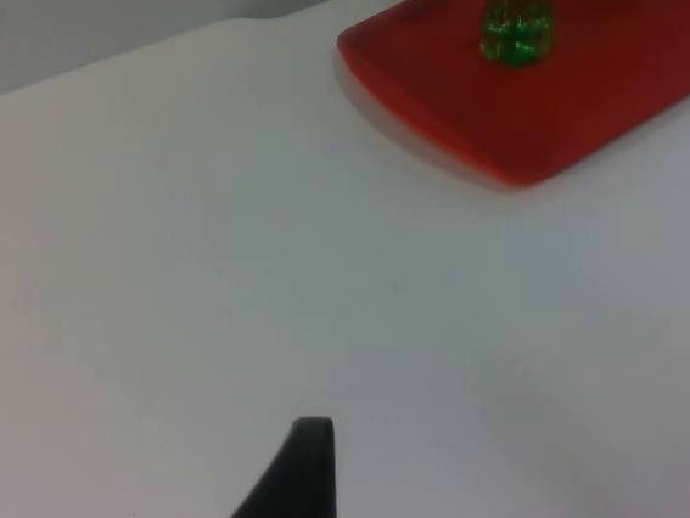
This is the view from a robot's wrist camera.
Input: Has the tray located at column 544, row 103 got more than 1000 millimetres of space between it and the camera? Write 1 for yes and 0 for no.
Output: 0
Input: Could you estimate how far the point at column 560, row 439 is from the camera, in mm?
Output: About 423 millimetres
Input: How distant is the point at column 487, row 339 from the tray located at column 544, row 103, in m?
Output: About 0.238 metres
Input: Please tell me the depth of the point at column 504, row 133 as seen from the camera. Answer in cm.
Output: About 59.3 centimetres
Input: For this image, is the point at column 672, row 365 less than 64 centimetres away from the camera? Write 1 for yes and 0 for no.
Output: 1
